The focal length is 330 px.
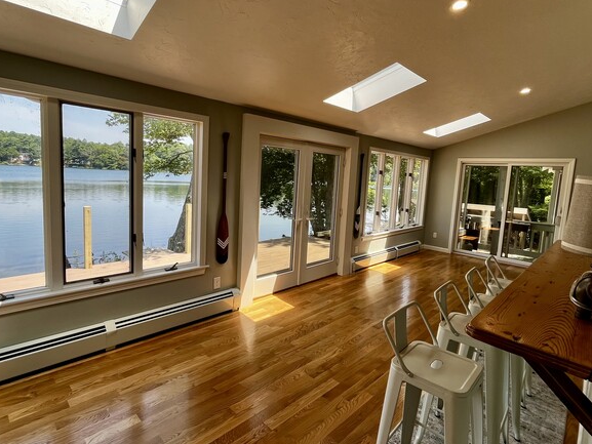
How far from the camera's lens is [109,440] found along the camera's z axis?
189cm

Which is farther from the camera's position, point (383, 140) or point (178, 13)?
point (383, 140)

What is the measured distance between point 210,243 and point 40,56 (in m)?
2.03

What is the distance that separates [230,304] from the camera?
361 cm

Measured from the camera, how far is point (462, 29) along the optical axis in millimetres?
2390

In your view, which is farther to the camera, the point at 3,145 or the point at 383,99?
the point at 383,99

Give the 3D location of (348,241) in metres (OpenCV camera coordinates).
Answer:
(0.82, 0.29, 5.11)

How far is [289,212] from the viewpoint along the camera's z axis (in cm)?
435

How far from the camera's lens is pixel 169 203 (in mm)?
3160

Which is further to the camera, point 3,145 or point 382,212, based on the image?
point 382,212

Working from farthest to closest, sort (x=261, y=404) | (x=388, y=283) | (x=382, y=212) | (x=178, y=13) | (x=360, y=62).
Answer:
(x=382, y=212) > (x=388, y=283) > (x=360, y=62) > (x=261, y=404) > (x=178, y=13)

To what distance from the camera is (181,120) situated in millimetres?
3093

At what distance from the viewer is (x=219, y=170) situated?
3.37 metres

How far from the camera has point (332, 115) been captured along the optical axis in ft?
13.3

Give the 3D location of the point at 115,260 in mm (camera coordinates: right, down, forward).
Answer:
(-1599, 338, 2893)

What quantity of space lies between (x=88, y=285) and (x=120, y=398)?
0.96 meters

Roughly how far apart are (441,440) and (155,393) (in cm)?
187

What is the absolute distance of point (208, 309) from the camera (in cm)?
341

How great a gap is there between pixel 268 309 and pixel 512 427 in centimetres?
240

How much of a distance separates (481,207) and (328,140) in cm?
410

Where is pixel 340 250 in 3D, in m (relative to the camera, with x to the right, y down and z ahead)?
(0.69, 0.44, 5.14)

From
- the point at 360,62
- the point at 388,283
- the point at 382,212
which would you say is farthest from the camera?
the point at 382,212

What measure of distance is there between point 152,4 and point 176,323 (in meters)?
2.61
